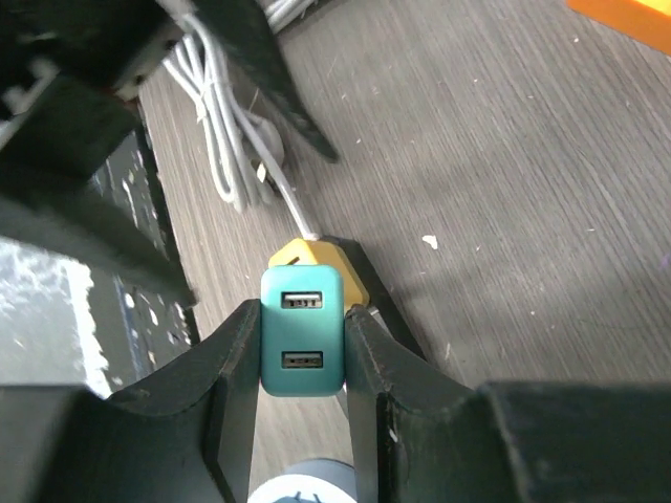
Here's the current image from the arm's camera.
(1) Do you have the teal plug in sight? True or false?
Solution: True.
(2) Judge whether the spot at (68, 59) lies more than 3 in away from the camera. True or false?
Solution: True.
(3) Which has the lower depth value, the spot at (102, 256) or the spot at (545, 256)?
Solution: spot at (102, 256)
